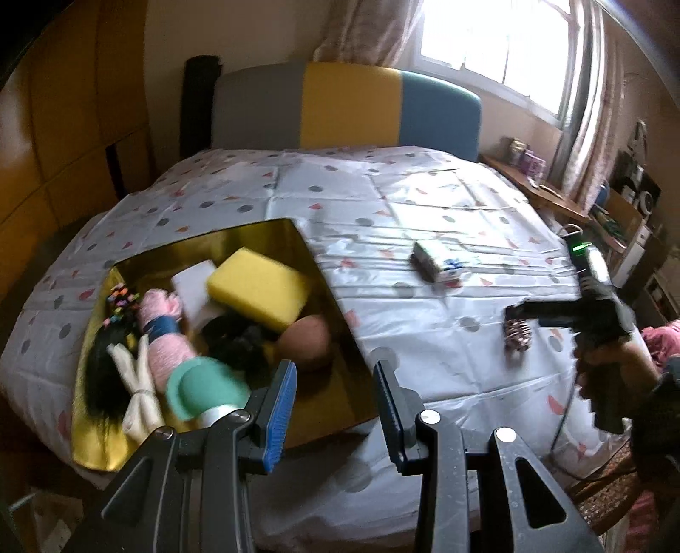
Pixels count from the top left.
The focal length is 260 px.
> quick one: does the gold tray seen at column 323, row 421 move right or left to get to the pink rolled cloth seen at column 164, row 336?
left
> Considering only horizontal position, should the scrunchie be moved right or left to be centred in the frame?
left
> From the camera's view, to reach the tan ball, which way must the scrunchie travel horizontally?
left
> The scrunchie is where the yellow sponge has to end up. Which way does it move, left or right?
right
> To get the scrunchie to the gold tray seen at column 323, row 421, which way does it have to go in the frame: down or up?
down
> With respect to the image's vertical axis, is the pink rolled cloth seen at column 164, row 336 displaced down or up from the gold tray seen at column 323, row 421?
up
